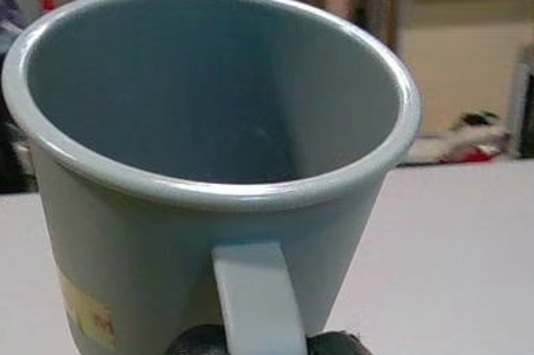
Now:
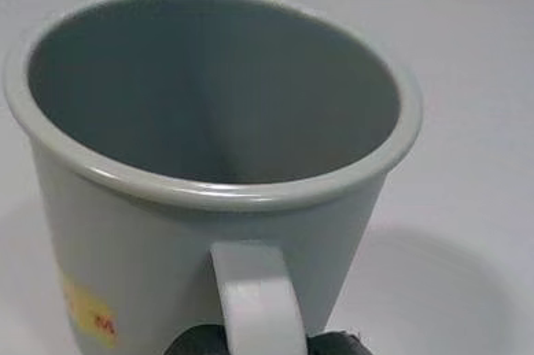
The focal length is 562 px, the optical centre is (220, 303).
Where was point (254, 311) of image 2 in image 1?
moved
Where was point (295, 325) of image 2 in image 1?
moved
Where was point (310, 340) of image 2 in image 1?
on the gripper
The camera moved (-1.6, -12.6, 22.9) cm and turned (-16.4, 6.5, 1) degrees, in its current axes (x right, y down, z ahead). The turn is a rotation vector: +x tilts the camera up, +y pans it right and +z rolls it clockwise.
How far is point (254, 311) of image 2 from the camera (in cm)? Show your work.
In image 1: it moved, so can't triangulate
Depth by eye: about 8.3 cm
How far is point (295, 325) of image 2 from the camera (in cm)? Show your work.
In image 1: it moved, so can't triangulate
Depth by eye: about 8.2 cm
